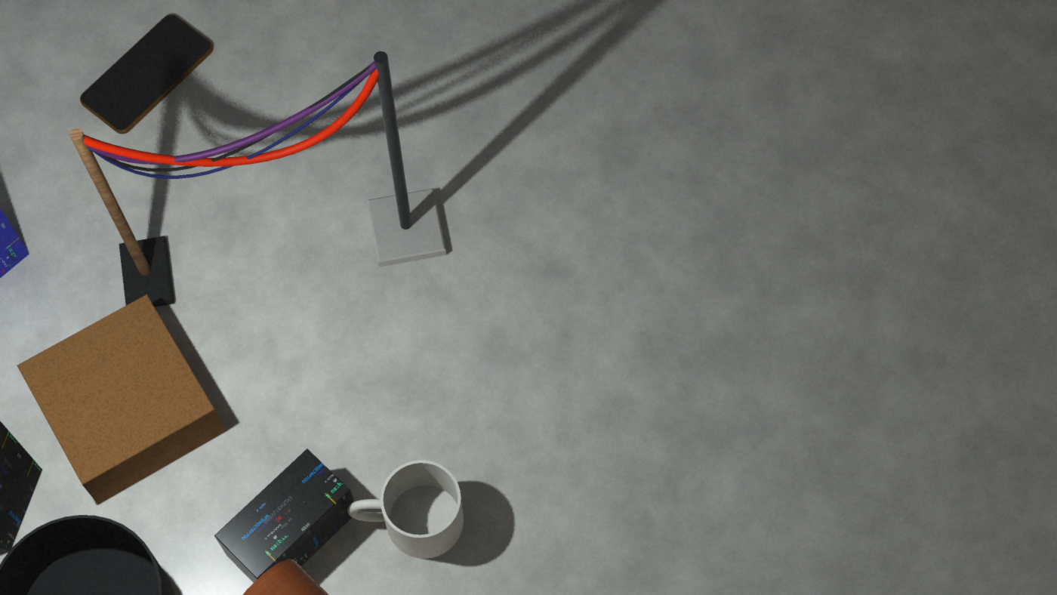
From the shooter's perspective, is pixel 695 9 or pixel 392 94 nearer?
pixel 392 94

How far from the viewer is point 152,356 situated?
1762 millimetres

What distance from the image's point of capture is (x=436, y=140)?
194.8 cm

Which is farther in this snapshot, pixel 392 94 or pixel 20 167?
pixel 20 167

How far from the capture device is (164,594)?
1.651m

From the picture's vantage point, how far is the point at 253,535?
1673 mm

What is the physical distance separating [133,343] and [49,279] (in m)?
0.176

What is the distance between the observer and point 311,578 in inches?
47.04

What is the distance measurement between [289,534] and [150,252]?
1.301 ft

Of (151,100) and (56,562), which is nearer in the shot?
(56,562)

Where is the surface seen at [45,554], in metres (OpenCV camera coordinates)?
(-0.497, 0.265, 1.715)

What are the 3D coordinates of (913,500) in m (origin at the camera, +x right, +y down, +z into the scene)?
(0.409, 0.216, 1.773)

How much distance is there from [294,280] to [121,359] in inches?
8.62

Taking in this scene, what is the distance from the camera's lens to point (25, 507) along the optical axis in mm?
1761

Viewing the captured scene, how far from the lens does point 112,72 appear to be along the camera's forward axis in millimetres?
1975

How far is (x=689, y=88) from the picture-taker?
197.6 cm

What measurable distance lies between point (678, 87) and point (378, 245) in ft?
1.337
